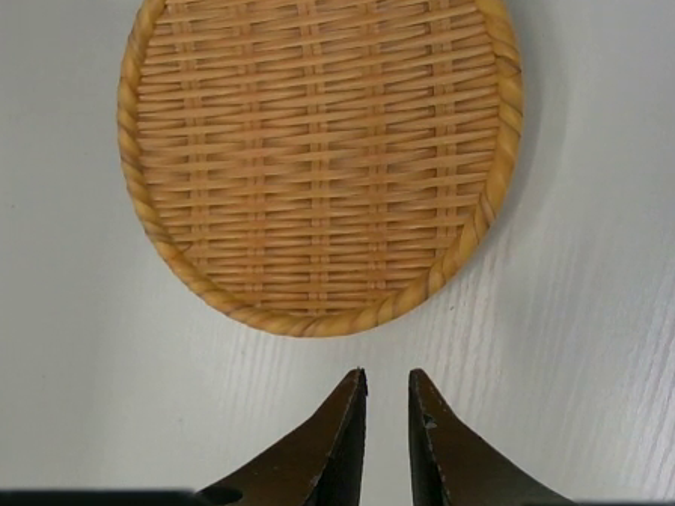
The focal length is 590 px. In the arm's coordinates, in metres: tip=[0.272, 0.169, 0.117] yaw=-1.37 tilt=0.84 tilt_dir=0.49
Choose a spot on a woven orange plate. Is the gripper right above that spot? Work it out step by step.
Woven orange plate: pixel (318, 116)
Going straight down, the gripper lands at: (461, 329)
Gap right in the image ≈ -0.059 m
Gap up in the image ≈ 0.087 m
Image right, in the arm's axes = (cos(yaw), sin(yaw)) = (cos(-1.37), sin(-1.37)) = (0.199, -0.980)
Image up, in the arm's axes = (-sin(yaw), cos(yaw)) = (0.980, 0.199)
Move = gap right · image right + gap up · image up = -0.059 · (0.199, -0.980) + 0.087 · (0.980, 0.199) = (0.074, 0.075) m
New position = tip + move = (0.272, 0.169) + (0.074, 0.075) = (0.346, 0.244) m
Distance to move = √(0.074² + 0.075²) = 0.105 m
Lined up (within 0.02 m)? 0.105 ≥ 0.02, so no
